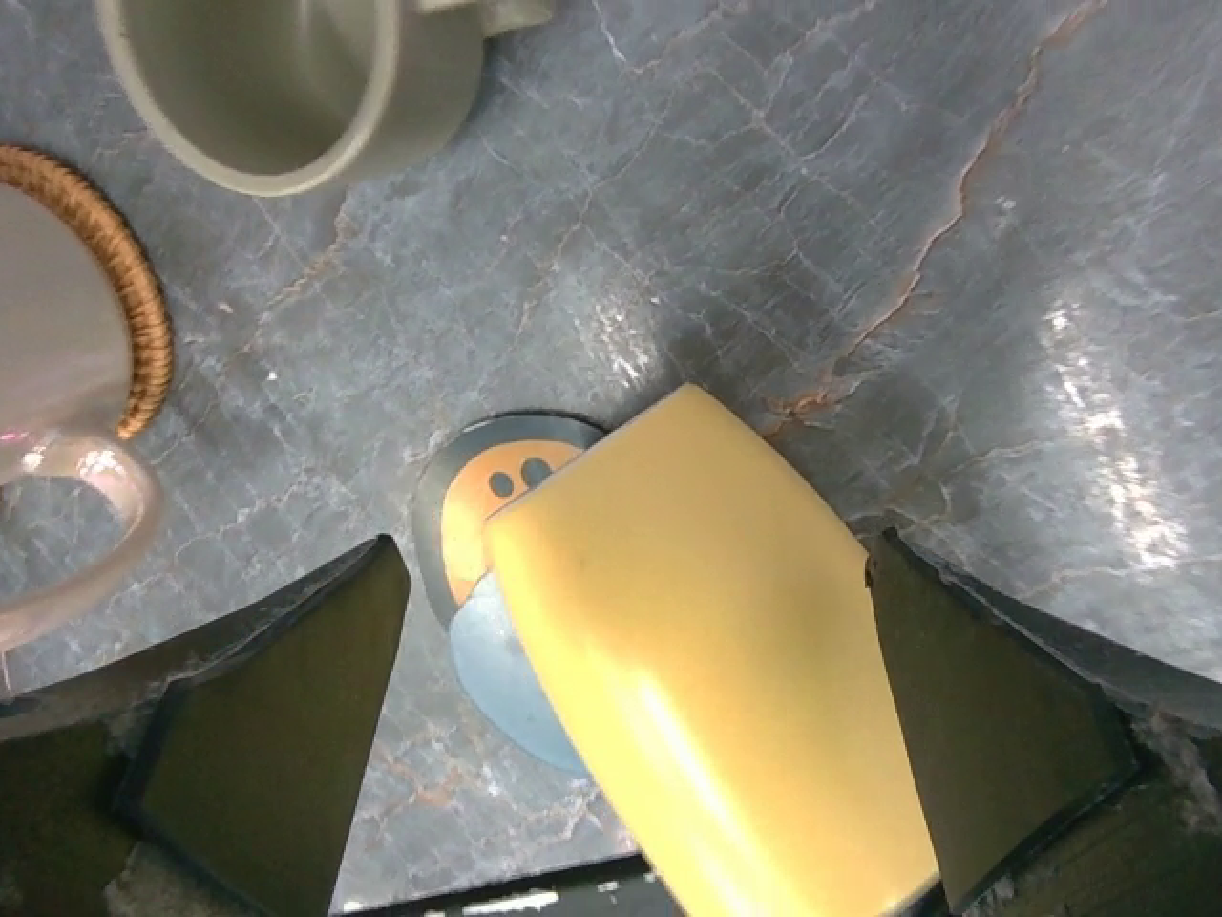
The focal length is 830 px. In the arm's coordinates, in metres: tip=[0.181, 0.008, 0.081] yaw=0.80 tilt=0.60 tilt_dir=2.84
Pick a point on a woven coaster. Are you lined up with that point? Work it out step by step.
Woven coaster: at (27, 170)
Spot straight below the gripper: (649, 535)
Offset right in the picture: about -0.210 m
Offset up in the picture: about 0.064 m
Picture right, in the arm's axes = (cos(yaw), sin(yaw)) = (cos(0.80), sin(0.80)) = (0.697, 0.717)
Picture up, in the arm's axes = (-sin(yaw), cos(yaw)) = (-0.717, 0.697)
Move = offset right * picture right + offset up * picture up = -0.210 * (0.697, 0.717) + 0.064 * (-0.717, 0.697) = (-0.192, -0.106) m
Target = tip + move = (0.181, 0.008) + (-0.192, -0.106) = (-0.011, -0.098) m
Distance to move = sqrt((-0.192)^2 + (-0.106)^2) = 0.219 m
Lined up (within 0.02 m)? 0.219 >= 0.02, so no
